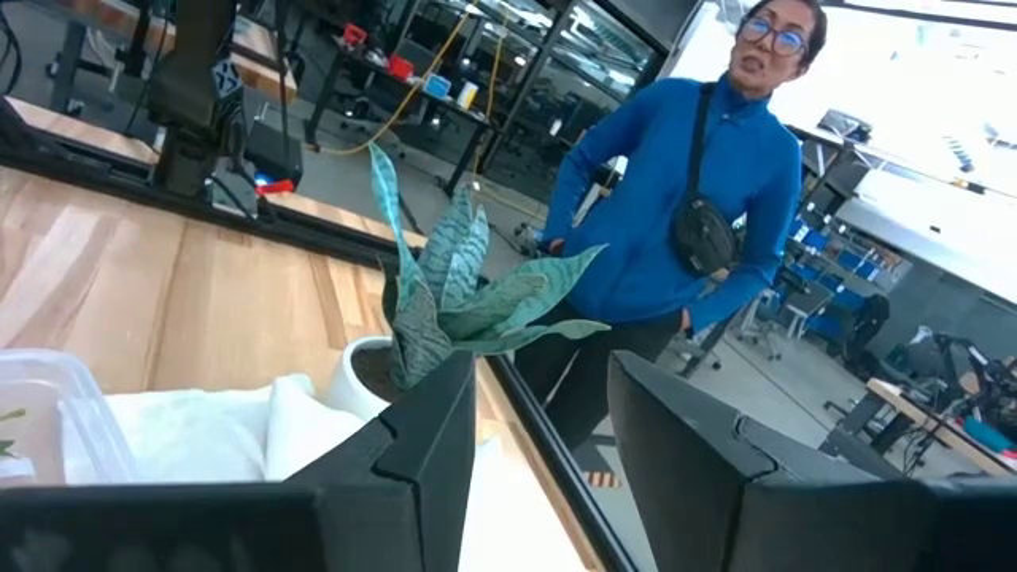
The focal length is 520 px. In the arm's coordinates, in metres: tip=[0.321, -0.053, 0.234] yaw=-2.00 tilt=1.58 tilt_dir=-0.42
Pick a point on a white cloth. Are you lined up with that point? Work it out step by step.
White cloth: pixel (189, 429)
Spot straight below the gripper: below the picture
Offset right in the picture ≈ -0.125 m
Offset up in the picture ≈ 0.194 m
Picture right, in the arm's axes = (cos(yaw), sin(yaw)) = (cos(-2.00), sin(-2.00)) = (-0.416, -0.909)
Picture up, in the arm's axes = (-sin(yaw), cos(yaw)) = (0.909, -0.416)
Move = offset right × picture right + offset up × picture up = -0.125 × (-0.416, -0.909) + 0.194 × (0.909, -0.416) = (0.228, 0.033) m
Target = tip + move = (0.321, -0.053) + (0.228, 0.033) = (0.549, -0.020) m
Length of the move = √(0.228² + 0.033²) = 0.230 m
Lined up (within 0.02 m)? 0.230 ≥ 0.02, so no
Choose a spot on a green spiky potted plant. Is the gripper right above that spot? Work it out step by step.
Green spiky potted plant: pixel (453, 302)
Spot straight below the gripper: below the picture
Offset right in the picture ≈ -0.004 m
Offset up in the picture ≈ 0.248 m
Picture right, in the arm's axes = (cos(yaw), sin(yaw)) = (cos(-2.00), sin(-2.00)) = (-0.416, -0.909)
Picture up, in the arm's axes = (-sin(yaw), cos(yaw)) = (0.909, -0.416)
Move = offset right × picture right + offset up × picture up = -0.004 × (-0.416, -0.909) + 0.248 × (0.909, -0.416) = (0.227, -0.100) m
Target = tip + move = (0.321, -0.053) + (0.227, -0.100) = (0.548, -0.153) m
Length of the move = √(0.227² + (-0.100)²) = 0.248 m
Lined up (within 0.02 m)? 0.248 ≥ 0.02, so no
